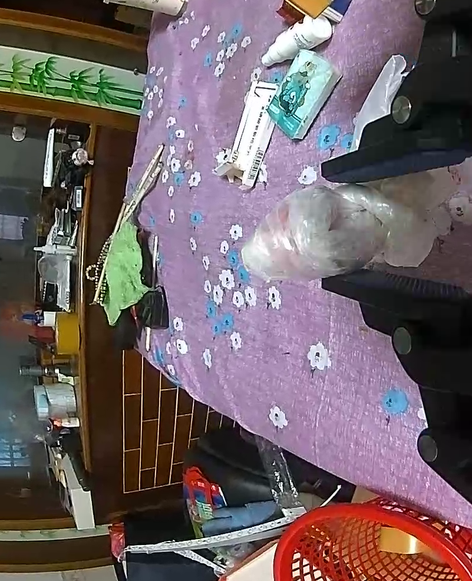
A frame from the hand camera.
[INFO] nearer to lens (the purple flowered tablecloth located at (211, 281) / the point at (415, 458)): the point at (415, 458)
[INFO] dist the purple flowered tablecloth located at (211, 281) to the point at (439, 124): 16 in
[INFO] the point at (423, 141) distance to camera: 3 in
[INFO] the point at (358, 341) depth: 11 in
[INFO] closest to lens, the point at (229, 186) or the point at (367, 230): the point at (367, 230)
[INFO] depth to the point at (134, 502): 40 in
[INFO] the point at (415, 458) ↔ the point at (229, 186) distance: 14 in
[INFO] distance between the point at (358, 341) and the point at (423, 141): 9 in
